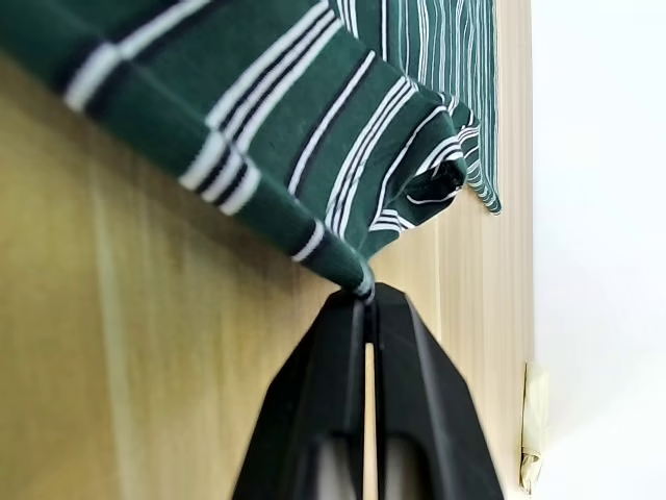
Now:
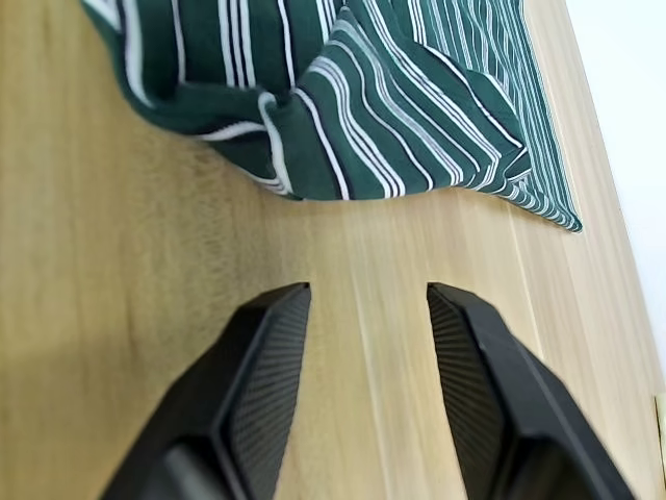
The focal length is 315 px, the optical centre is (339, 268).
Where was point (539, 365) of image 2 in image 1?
on the gripper
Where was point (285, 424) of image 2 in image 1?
on the gripper
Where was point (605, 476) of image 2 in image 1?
on the gripper
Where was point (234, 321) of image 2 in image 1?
on the gripper
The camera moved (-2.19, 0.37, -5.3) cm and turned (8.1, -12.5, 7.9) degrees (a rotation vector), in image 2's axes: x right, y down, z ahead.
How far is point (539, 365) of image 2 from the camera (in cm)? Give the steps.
Same point in image 1: it moves with the camera, so can't triangulate
Depth by eye ≈ 6.3 cm
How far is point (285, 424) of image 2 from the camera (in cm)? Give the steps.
Same point in image 1: it moves with the camera, so can't triangulate
Depth by eye ≈ 8.0 cm
